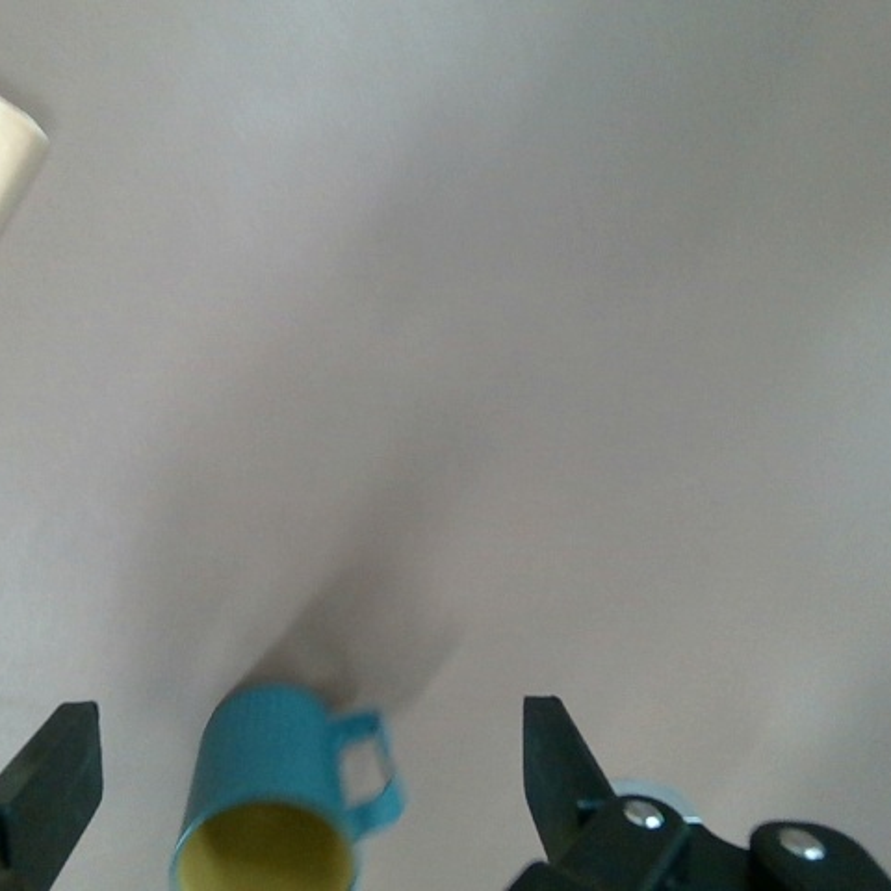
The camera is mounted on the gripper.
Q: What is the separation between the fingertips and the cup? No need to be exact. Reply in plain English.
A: The gap between the jaw tips and the cup is about 17 centimeters.
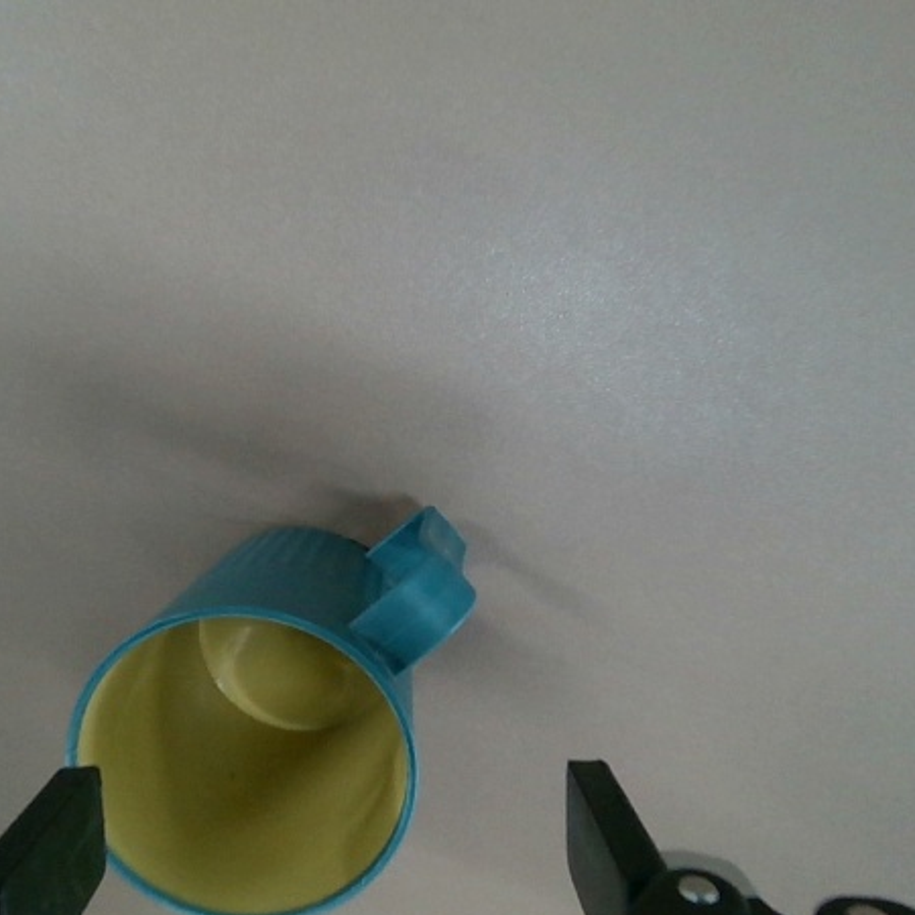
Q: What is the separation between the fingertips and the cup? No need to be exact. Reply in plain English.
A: The gap between the jaw tips and the cup is about 11 centimeters.
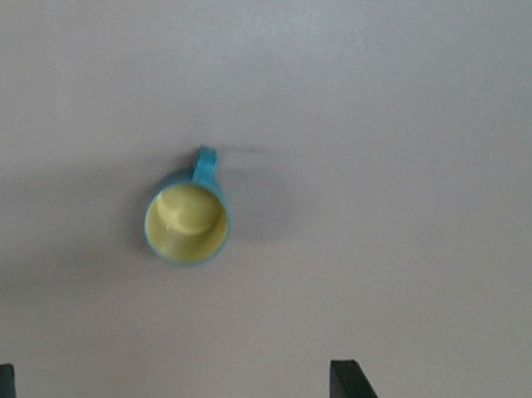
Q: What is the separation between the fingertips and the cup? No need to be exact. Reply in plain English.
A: The gap between the jaw tips and the cup is about 42 centimeters.
